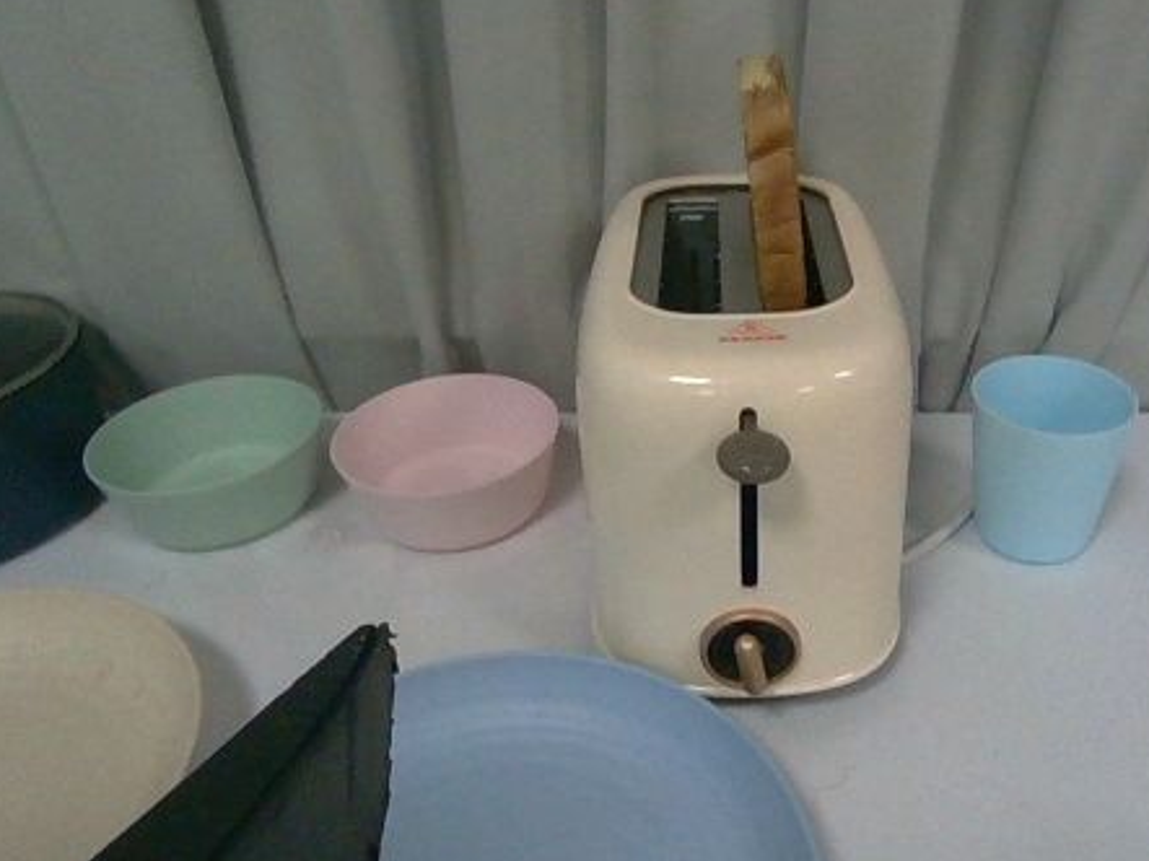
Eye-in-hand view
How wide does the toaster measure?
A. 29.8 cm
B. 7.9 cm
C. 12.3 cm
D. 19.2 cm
C.
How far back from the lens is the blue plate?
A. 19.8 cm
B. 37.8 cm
B.
